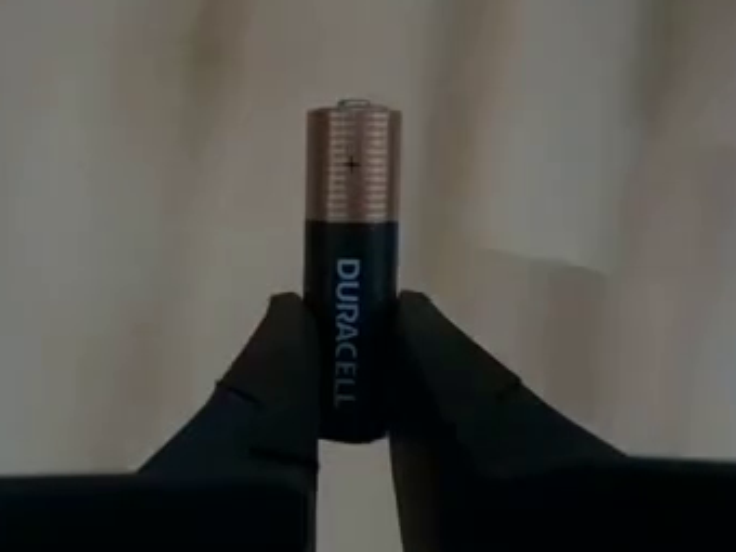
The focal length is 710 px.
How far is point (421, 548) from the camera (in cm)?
7.9
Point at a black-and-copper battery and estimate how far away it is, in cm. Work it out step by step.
Location: (356, 128)
Endpoints: (346, 440), (355, 100)
Span in pixels = √((355 − 346)² + (440 − 100)²) = 340 px
Actual span ≈ 4.7 cm
Distance from the camera = focal length × actual span / span in pixels = 710 × 4.7 / 340 = 9.8 cm
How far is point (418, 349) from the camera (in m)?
0.084
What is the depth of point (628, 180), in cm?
23.0
